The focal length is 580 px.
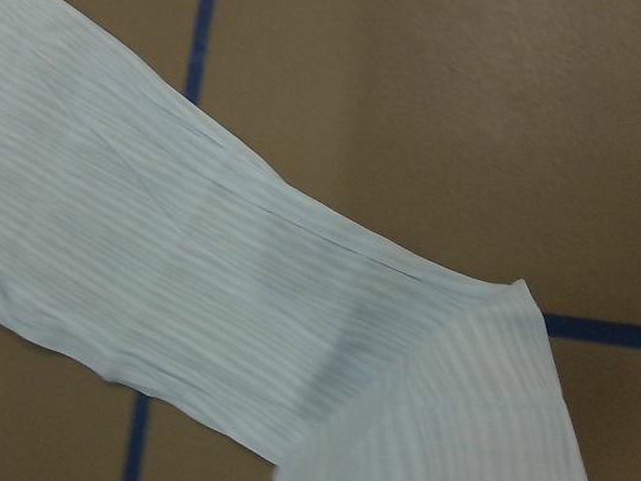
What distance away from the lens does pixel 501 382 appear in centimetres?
23.1

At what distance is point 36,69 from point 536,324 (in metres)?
0.299

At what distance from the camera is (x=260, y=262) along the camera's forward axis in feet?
0.924

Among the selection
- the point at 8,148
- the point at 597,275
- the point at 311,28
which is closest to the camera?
the point at 597,275

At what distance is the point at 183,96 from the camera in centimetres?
30.5

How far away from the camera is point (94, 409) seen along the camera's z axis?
0.291 meters

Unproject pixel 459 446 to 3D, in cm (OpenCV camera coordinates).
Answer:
(5.0, 7.5, 21.0)

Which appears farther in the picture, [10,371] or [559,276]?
[10,371]

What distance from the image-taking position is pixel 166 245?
295mm

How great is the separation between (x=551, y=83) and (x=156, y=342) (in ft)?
0.736

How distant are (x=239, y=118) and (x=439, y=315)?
14.0 centimetres

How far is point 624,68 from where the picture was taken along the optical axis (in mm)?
262

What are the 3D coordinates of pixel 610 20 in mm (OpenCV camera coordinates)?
(129, -98, 266)

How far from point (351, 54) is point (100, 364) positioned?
20.2cm

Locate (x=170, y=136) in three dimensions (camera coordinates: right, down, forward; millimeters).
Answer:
(-79, -55, 303)

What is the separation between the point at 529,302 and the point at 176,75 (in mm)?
210

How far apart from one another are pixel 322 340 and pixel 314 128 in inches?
4.10

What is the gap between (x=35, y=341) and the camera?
30.3 cm

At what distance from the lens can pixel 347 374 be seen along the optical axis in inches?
10.43

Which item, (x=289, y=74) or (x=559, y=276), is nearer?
(x=559, y=276)

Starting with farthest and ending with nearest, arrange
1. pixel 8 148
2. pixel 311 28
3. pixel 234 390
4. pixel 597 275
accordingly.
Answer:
pixel 8 148 > pixel 311 28 > pixel 234 390 > pixel 597 275

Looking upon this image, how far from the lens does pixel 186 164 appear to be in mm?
299

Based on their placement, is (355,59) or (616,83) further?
(355,59)
